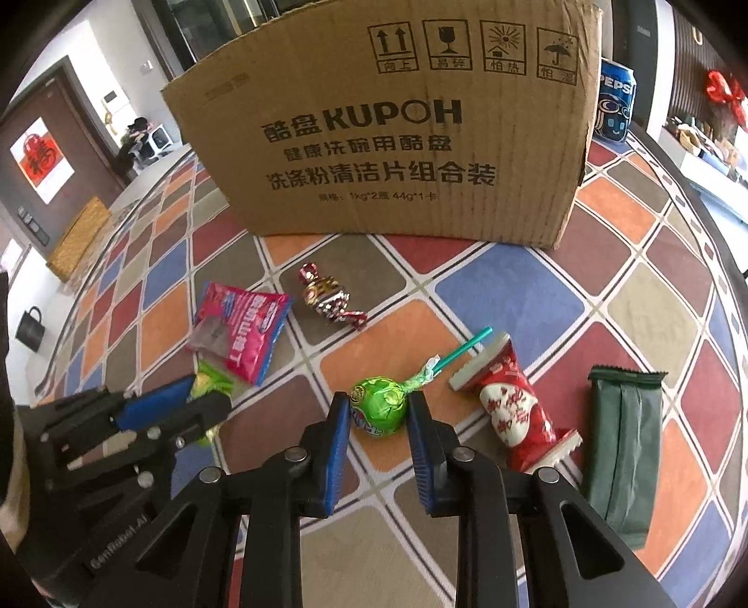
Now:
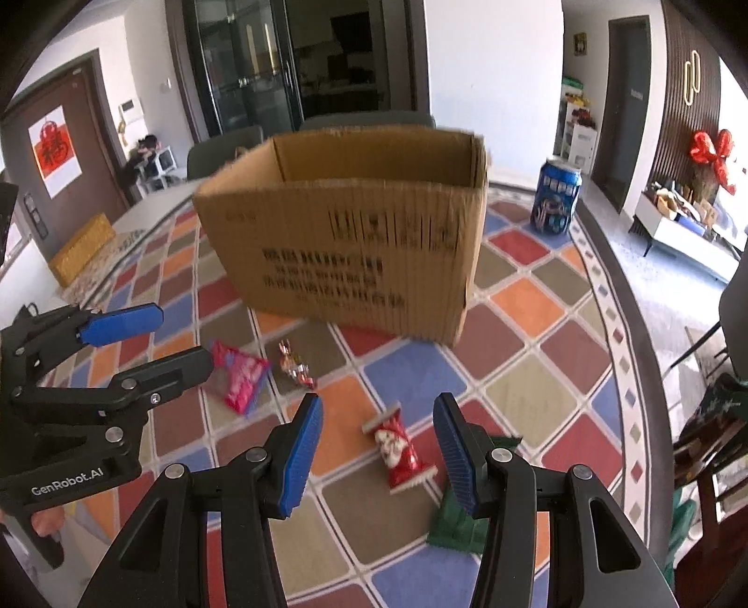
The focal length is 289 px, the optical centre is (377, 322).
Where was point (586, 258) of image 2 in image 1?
[653, 167]
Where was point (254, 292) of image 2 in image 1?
[259, 206]
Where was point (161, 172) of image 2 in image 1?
[157, 150]
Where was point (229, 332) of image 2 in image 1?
[230, 272]
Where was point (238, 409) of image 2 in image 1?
[246, 375]
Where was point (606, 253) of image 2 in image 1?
[668, 165]
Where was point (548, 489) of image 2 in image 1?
on the gripper
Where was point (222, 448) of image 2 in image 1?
[227, 435]
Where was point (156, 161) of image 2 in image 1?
[150, 140]
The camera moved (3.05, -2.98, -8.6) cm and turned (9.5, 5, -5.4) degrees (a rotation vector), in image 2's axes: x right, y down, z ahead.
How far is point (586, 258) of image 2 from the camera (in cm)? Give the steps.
Same point in image 1: (653, 167)
Lens distortion: too large to triangulate
Estimated depth ≈ 31.9 cm
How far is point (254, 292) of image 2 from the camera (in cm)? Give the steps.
Same point in image 1: (259, 206)
Lens distortion: too large to triangulate
Estimated depth ≈ 27.0 cm
